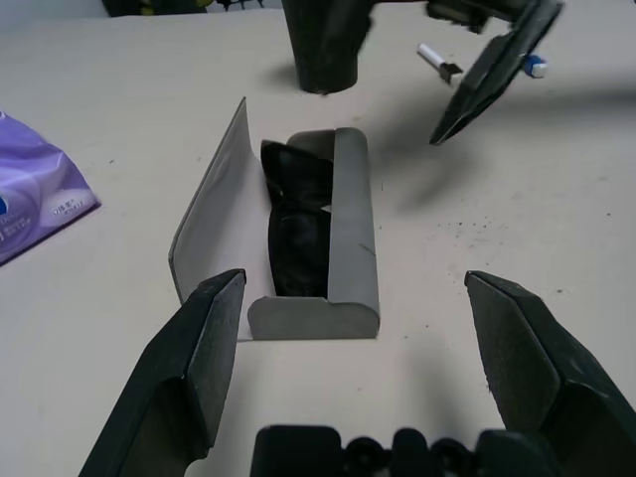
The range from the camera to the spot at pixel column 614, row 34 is 15.6 in.
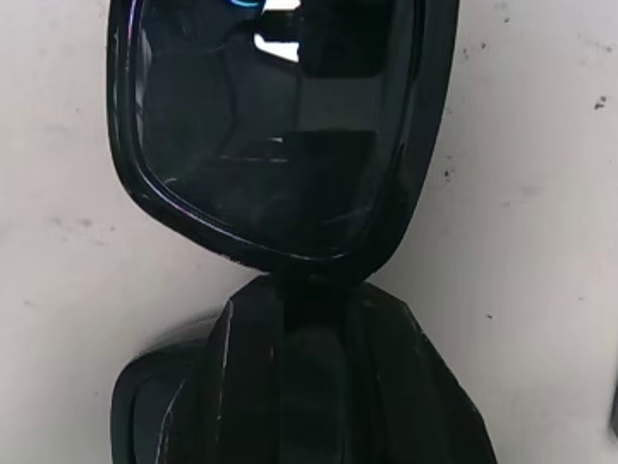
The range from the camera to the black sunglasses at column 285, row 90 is 4.4 in.
